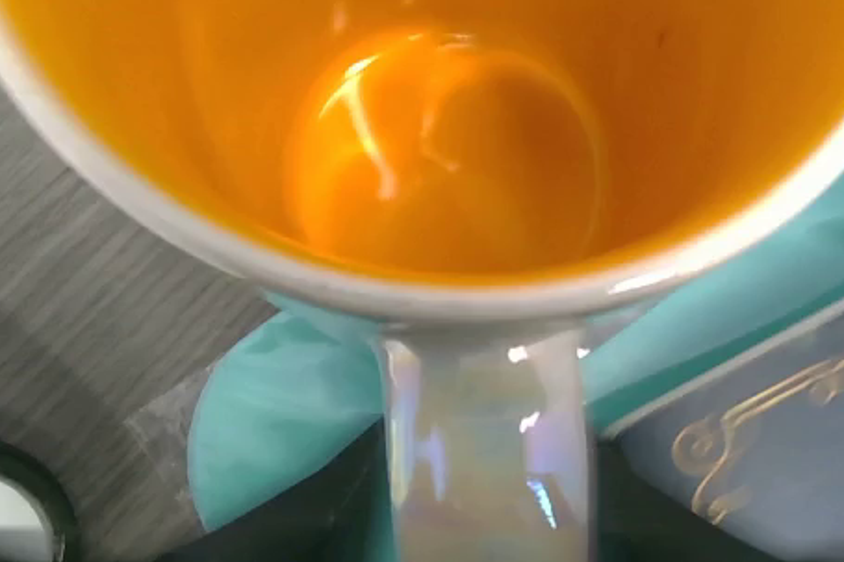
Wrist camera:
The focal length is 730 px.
In camera coordinates, the mug at <453, 130> has a depth of 17 centimetres.
